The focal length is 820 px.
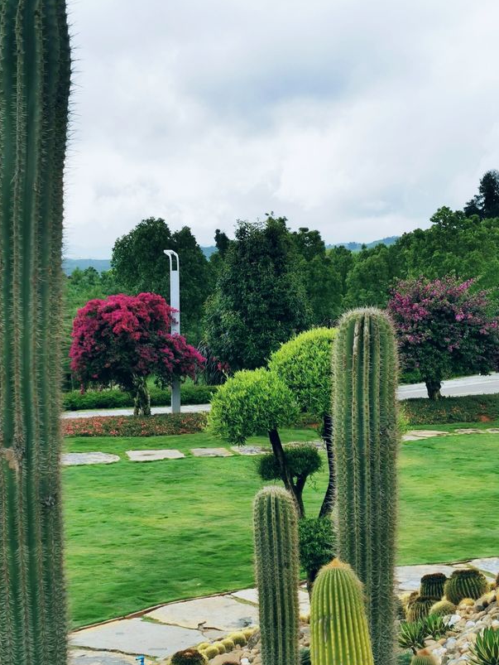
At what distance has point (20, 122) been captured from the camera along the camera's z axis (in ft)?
11.5

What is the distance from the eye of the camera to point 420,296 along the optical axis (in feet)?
71.5

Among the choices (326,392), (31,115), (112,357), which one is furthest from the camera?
(112,357)

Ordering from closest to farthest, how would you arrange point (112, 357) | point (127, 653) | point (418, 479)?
point (127, 653), point (418, 479), point (112, 357)

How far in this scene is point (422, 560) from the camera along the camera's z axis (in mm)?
9016

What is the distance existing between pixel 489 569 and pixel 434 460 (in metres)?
6.87

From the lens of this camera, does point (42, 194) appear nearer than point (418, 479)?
Yes

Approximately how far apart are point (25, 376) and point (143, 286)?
28.4 meters

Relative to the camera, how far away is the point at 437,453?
15841 mm

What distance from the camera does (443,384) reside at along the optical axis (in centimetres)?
3282

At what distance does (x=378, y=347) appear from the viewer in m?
4.88

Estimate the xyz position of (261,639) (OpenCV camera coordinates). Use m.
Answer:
(0.07, 1.83, 4.87)

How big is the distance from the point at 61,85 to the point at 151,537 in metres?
7.46

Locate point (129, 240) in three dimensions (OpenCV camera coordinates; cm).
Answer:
(-469, -359, 3210)

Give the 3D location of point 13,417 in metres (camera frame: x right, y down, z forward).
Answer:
(-1.01, 0.36, 3.50)

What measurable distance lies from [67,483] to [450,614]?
8.08 m

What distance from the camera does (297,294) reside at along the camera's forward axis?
21.7 m

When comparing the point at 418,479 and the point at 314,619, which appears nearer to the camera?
the point at 314,619

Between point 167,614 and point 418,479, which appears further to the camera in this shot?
point 418,479

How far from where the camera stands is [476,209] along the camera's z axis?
66.9 metres

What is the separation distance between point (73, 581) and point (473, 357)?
14.8 meters

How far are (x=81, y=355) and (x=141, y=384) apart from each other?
218 cm

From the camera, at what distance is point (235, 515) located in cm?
1130
